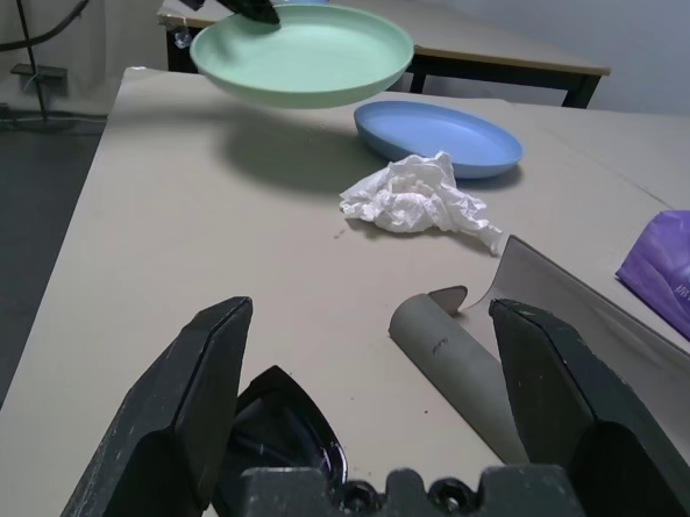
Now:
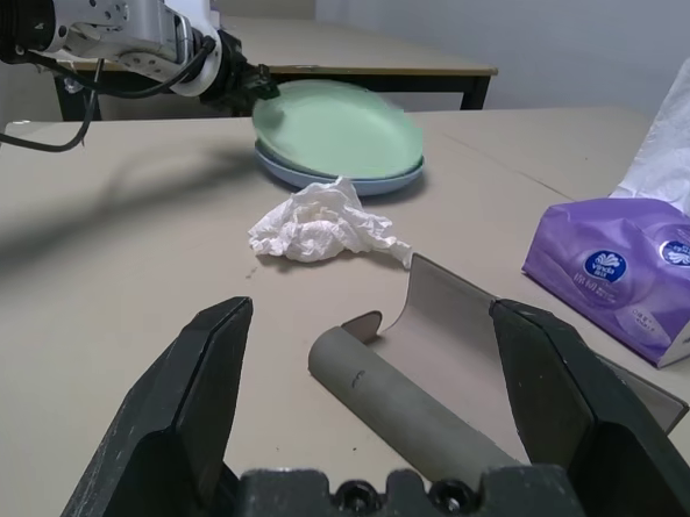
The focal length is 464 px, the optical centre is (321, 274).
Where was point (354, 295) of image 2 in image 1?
[438, 271]
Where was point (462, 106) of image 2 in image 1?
[564, 103]
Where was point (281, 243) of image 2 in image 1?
[373, 209]
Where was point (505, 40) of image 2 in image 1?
[625, 37]
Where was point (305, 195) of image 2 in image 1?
[403, 166]
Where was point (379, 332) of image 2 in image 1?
[461, 309]
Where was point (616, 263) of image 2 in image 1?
out of view
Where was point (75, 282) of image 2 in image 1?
[178, 217]
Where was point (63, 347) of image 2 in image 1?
[165, 273]
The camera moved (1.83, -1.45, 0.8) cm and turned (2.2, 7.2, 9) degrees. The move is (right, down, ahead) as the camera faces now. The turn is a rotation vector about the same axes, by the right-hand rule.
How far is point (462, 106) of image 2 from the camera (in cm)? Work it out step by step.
Same point in image 1: (564, 103)
Lens distortion: small
Corrected for the turn = (564, 103) rotated by (-2.2, -7.2, -9) degrees = (466, 102)
Shift in x = 466 - 462 = 4 px, too small to triangulate
Estimated depth ~ 145.6 cm
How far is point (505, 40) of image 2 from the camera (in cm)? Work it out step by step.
Same point in image 1: (625, 37)
Lens distortion: small
Corrected for the turn = (625, 37) rotated by (-2.2, -7.2, -9) degrees = (508, 37)
Shift in x = 508 - 505 = 3 px, too small to triangulate
Estimated depth ~ 170.1 cm
